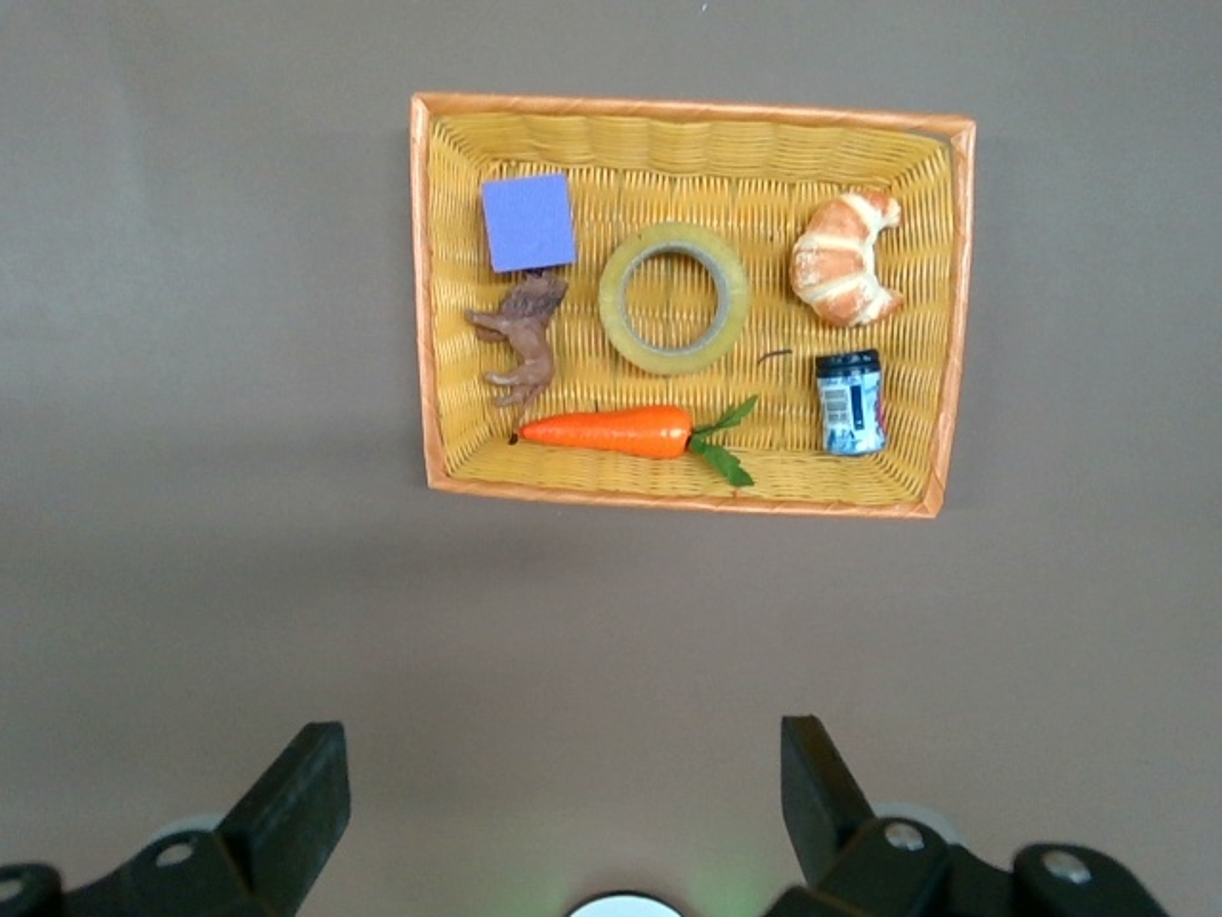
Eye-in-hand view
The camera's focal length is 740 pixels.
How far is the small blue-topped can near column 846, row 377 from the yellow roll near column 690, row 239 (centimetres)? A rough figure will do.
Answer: Approximately 16 cm.
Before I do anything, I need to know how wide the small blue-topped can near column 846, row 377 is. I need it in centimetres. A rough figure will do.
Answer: I'd say 5 cm.
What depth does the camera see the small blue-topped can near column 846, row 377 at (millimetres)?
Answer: The small blue-topped can near column 846, row 377 sits about 556 mm away.
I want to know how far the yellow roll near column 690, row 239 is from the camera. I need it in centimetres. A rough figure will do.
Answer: Roughly 55 cm.
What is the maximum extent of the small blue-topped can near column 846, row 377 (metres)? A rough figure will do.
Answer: Maybe 0.08 m.
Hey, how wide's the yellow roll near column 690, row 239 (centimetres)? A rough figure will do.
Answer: It measures about 11 cm.
